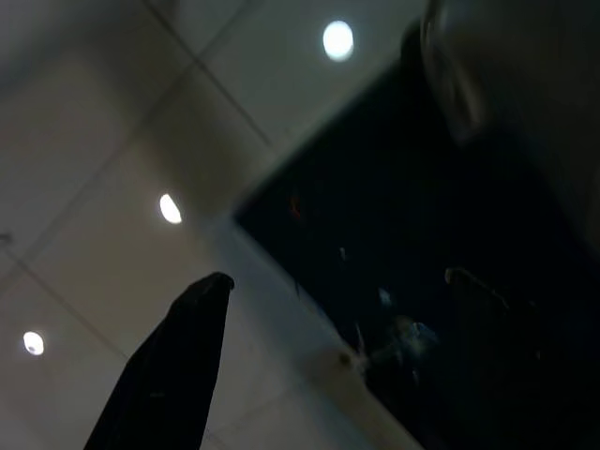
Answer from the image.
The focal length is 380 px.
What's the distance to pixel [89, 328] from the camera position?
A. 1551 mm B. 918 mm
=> B.
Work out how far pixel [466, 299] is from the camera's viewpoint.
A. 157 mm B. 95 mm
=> B.
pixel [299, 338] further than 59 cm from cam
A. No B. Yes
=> B.
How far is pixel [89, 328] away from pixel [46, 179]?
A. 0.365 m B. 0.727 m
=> A.
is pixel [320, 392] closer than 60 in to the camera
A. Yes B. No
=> A.
